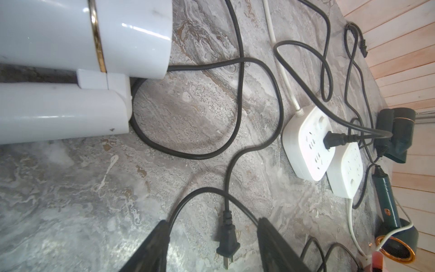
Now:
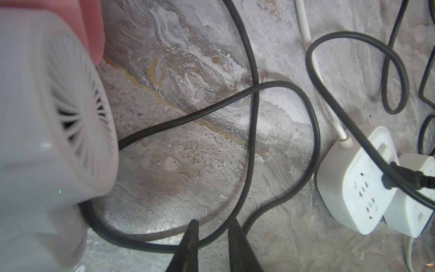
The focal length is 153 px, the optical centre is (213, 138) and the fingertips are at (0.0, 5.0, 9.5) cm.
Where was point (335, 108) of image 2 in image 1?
[295, 77]
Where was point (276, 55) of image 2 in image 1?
[255, 46]
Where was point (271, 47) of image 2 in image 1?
[252, 40]
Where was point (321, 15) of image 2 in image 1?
[281, 31]
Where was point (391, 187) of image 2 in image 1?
[330, 147]
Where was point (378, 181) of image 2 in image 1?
[321, 142]
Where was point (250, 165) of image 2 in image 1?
[238, 114]
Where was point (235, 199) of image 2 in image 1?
[227, 137]
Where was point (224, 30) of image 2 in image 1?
[224, 21]
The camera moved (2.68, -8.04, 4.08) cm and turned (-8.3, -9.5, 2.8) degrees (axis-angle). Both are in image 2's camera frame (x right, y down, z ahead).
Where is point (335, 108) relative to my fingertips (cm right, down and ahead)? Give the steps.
Match in image 1: (295, 77)
Lens distortion: small
Without the rotation = (295, 77) rotated by (8.3, 9.5, -2.8) degrees = (336, 35)
Disparity in y = 35 - 108 = -73 px
Pixels from centre = 35 - 138 = -103 px
Depth = (focal length * move down - pixels from centre * move ahead) / disparity = (153 * (-8.04) - (-103) * 4.08) / (-73) = (-1230.12 - (-420.24)) / (-73) = -809.88 / (-73) = 11.1 cm
Right of the camera = (x - centre x) * depth / focal length = (335 - 213) * 11.1 / 153 = 8.9 cm
Down from the camera = (y - centre y) * depth / focal length = (108 - 138) * 11.1 / 153 = -2.2 cm
Offset = (right, down, depth) - fingertips = (8.9, -2.2, 11.1) - (0.0, 5.0, 9.5) = (8.9, -7.2, 1.6) cm
Between the fingers? no
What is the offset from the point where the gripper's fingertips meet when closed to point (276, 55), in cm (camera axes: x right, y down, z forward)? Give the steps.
Match in image 1: (255, 46)
Lens distortion: small, but non-square pixels can throw off triangulation
Estimated depth ~ 13.9 cm
Right of the camera ~ 5.7 cm
Down from the camera ~ -7.2 cm
Offset = (right, down, depth) - fingertips = (5.7, -7.2, 13.9) - (0.0, 5.0, 9.5) = (5.7, -12.2, 4.4) cm
Between the fingers? no
